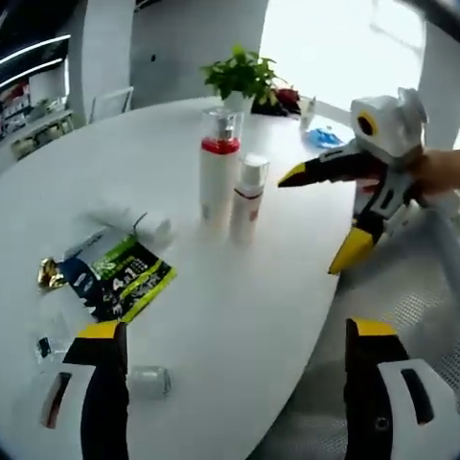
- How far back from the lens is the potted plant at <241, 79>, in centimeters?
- about 70.4 cm
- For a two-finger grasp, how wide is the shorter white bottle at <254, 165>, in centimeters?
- about 3.2 cm
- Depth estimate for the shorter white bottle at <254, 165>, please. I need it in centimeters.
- about 20.1 cm
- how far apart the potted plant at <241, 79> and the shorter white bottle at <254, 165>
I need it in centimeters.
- about 80.2 cm
